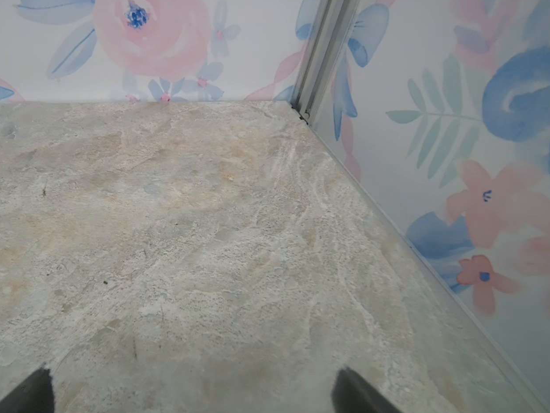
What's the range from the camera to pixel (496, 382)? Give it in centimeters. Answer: I'd estimate 23.2 cm.
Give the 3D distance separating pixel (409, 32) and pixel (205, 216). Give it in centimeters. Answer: Roughly 28.3 cm in a straight line.
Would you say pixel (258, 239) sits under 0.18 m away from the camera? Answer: No.
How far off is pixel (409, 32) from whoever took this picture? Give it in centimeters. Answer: 36.2 cm or so.
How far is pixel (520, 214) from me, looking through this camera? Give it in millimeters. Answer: Its depth is about 294 mm.
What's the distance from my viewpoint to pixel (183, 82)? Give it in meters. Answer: Somewhere near 0.396 m.
